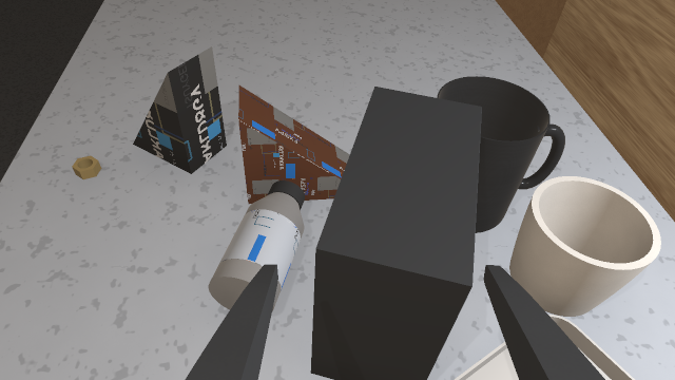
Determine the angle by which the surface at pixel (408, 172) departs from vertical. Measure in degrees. approx. 90 deg
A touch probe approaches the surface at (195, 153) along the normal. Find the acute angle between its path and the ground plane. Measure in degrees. approx. 0 deg
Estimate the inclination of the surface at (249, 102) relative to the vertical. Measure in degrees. approx. 50 deg
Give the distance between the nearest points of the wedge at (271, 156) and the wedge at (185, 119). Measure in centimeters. approx. 3.8 cm
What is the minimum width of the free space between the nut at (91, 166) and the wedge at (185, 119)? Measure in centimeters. approx. 4.0 cm
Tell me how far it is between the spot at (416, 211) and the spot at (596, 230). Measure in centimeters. approx. 21.3 cm
